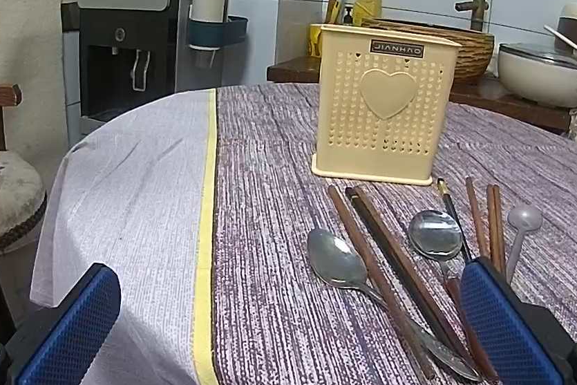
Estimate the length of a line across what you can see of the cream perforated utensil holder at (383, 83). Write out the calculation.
Real size ≈ 12.8 cm
Edge pixels: (320, 99), (444, 112)
Size in the image = √((444 - 320)² + (112 - 99)²) = 125 px
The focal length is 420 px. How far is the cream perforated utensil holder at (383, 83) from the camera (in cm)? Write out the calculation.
Distance from the camera = focal length × real size / size in the image = 420 × 12.8 / 125 = 43.0 cm
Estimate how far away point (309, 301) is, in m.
0.253
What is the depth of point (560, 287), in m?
0.265
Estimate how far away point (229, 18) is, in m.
1.089
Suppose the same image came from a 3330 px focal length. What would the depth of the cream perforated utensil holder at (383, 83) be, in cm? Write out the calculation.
Distance from the camera = focal length × real size / size in the image = 3330 × 12.8 / 125 = 341.0 cm
